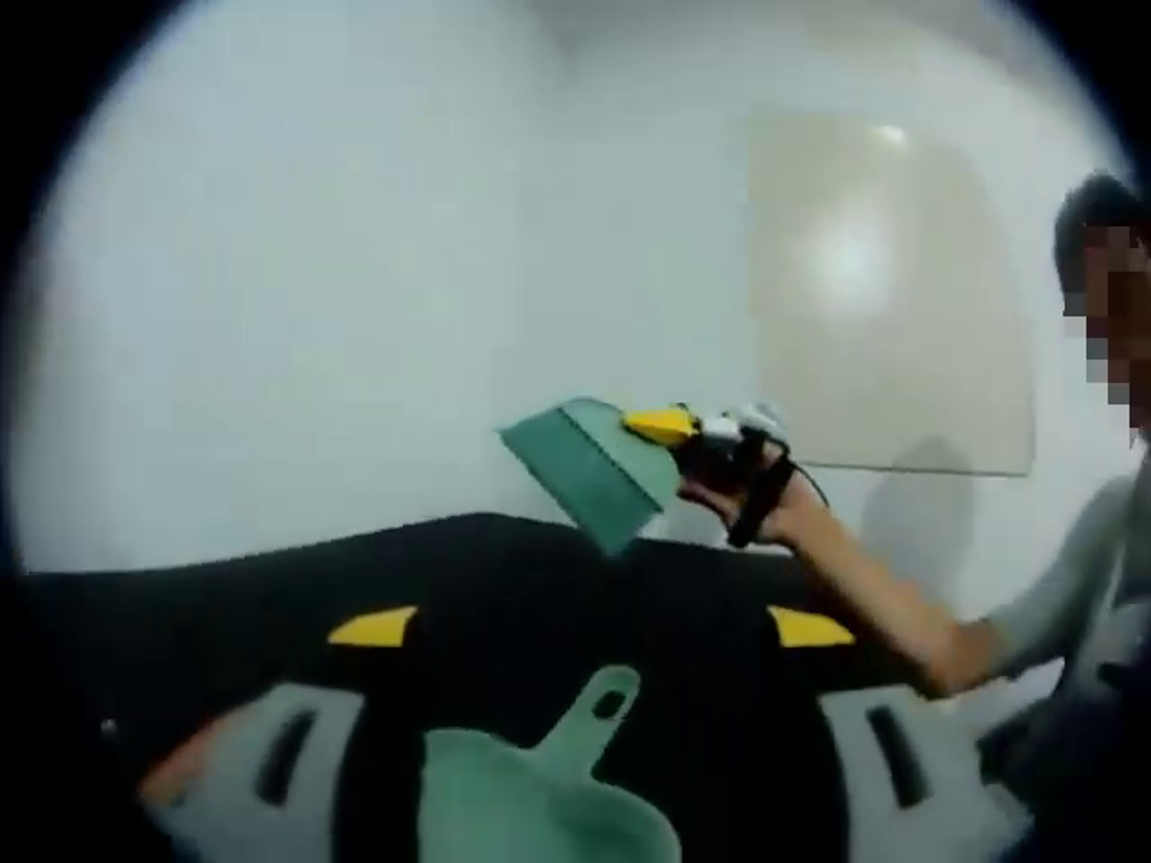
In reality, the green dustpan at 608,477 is 10.9 cm wide.
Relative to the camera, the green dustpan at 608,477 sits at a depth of 26.1 cm.
